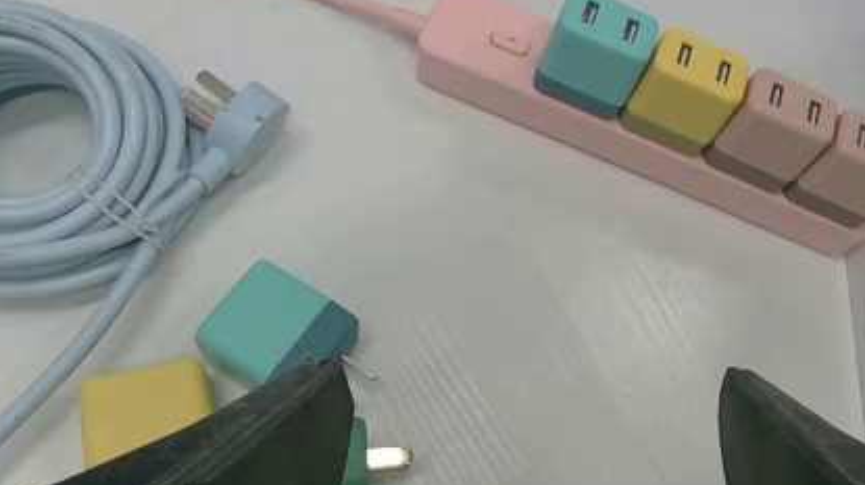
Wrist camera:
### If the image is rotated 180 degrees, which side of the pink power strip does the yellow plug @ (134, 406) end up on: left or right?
Right.

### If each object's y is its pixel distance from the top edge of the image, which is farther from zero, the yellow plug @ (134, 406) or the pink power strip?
The yellow plug.

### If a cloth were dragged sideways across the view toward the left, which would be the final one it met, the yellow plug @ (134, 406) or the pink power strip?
The yellow plug.

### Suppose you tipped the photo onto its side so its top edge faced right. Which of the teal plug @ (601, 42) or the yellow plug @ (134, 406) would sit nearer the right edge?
The teal plug.

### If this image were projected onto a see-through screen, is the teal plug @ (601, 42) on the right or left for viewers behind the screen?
Left.

